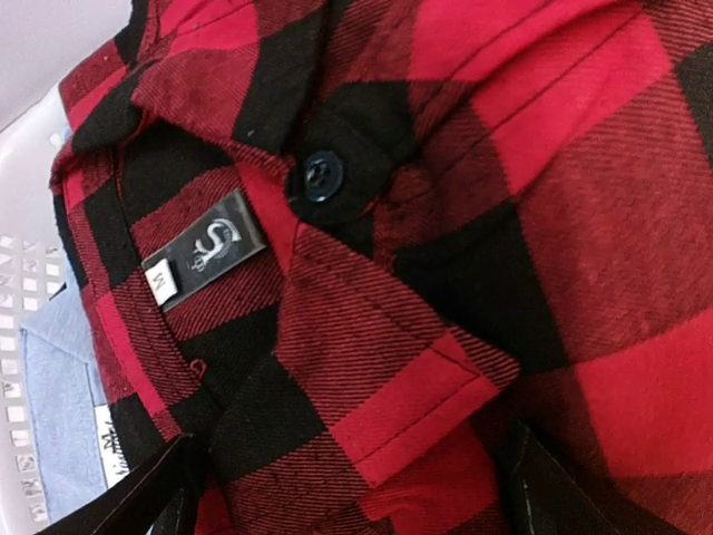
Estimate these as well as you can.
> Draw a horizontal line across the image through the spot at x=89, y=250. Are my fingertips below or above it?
below
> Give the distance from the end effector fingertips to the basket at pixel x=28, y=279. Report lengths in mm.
~321 mm
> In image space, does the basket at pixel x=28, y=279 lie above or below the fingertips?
above
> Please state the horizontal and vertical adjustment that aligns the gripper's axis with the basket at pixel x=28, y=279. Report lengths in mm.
276 mm left and 34 mm down
